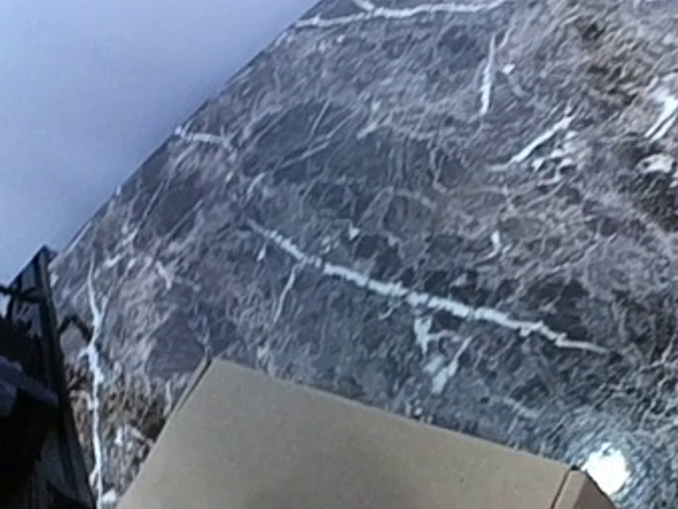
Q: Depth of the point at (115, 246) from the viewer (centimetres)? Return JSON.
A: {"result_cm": 58.7}
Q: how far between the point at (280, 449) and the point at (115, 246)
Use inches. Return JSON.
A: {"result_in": 15.8}
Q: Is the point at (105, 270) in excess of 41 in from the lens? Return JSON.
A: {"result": false}
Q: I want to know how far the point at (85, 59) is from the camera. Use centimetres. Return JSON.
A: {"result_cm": 66.2}
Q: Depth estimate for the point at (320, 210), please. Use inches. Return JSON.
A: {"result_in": 16.5}
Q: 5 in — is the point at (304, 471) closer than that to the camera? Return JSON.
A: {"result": false}
